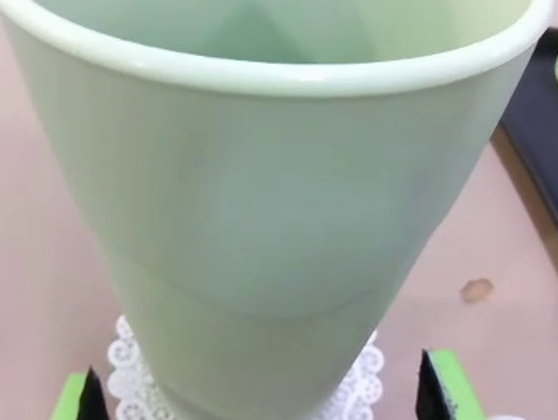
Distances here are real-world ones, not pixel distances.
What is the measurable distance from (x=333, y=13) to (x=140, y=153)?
0.077 metres

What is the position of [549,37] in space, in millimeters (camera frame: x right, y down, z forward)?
(176, -108, 335)

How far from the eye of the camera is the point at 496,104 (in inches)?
2.76

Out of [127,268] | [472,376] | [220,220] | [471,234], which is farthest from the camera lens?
[471,234]

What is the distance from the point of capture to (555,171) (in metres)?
0.270

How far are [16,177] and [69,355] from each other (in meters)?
0.095

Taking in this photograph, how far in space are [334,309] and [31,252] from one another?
0.547ft

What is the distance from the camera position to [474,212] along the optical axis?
0.252 m

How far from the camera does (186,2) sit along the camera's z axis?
0.395 ft

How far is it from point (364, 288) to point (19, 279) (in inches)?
6.55

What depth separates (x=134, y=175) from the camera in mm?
68

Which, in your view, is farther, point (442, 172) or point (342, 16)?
point (342, 16)

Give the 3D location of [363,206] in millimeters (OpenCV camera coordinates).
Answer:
(10, 0, 71)

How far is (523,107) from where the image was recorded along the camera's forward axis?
11.73 inches

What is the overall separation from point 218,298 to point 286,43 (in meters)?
0.069

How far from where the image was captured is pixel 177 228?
0.074 m

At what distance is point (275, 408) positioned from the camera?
0.141m

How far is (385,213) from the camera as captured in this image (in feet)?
0.246

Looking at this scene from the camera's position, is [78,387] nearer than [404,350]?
Yes

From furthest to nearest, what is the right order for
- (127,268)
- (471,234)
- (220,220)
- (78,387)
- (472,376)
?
1. (471,234)
2. (472,376)
3. (78,387)
4. (127,268)
5. (220,220)

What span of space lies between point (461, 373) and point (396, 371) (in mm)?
81

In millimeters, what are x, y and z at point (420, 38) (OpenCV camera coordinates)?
(30, -35, 114)

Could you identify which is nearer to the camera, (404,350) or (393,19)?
(393,19)
